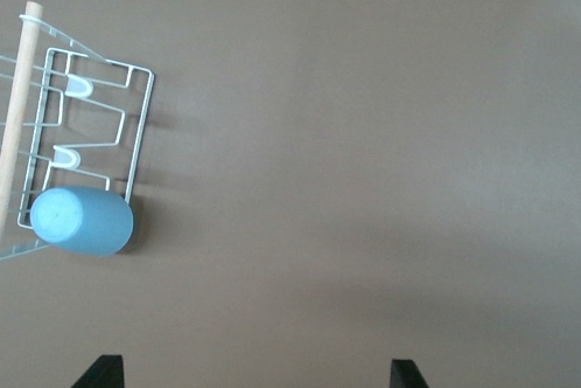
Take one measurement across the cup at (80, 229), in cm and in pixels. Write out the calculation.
Actual size ≈ 7.0 cm
Edge pixels: (77, 253), (87, 187)
Apparent size = √((87 - 77)² + (253 - 187)²) = 67 px
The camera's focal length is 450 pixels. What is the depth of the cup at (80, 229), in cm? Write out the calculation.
Depth = focal length × actual size / apparent size = 450 × 7.0 / 67 = 47.0 cm
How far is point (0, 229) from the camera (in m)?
0.417
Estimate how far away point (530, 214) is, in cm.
59.7
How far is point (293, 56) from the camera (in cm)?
57.4
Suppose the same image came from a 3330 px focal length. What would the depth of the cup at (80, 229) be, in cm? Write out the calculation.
Depth = focal length × actual size / apparent size = 3330 × 7.0 / 67 = 347.9 cm
